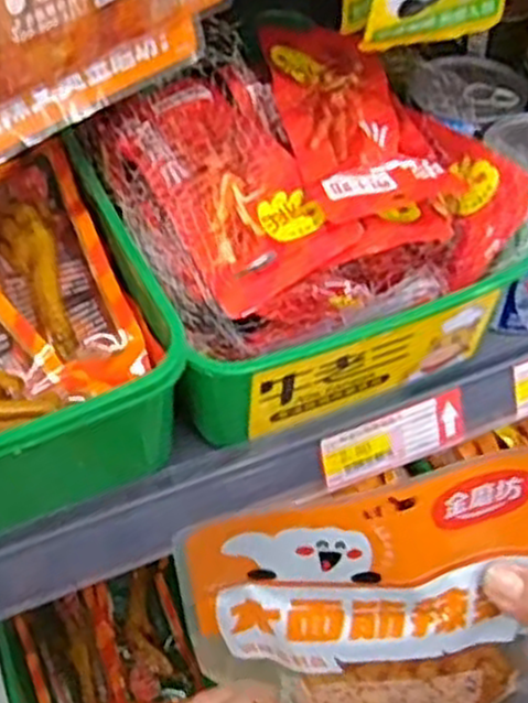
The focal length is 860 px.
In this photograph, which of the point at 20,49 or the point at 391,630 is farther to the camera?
the point at 391,630

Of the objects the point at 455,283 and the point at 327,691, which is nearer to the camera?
the point at 327,691

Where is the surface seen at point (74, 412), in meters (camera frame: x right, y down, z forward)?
(-0.086, 0.028, 0.390)

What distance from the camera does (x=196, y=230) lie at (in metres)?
0.46

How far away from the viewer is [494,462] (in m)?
0.36

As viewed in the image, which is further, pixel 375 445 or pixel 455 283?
pixel 375 445

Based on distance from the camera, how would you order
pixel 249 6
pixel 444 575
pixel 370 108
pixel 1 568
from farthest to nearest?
pixel 249 6
pixel 370 108
pixel 1 568
pixel 444 575

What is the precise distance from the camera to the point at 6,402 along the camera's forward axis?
1.310ft

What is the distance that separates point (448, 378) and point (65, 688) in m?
0.45

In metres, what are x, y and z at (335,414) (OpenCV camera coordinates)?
(0.040, 0.036, 0.490)

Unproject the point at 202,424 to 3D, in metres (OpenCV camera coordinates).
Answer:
(-0.035, 0.041, 0.484)

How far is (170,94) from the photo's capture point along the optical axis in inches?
21.34

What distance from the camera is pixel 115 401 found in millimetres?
398

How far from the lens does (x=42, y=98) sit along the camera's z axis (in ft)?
1.24

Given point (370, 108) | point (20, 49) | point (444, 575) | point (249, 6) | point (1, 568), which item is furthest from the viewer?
point (249, 6)

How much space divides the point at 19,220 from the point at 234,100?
0.515ft

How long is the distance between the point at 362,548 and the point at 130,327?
0.17 m

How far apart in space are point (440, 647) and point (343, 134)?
269 millimetres

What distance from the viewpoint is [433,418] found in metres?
0.53

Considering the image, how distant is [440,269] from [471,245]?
0.02m

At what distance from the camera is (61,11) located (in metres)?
0.35

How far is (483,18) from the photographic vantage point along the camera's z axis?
1.521ft

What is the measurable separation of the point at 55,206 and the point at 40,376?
0.13m
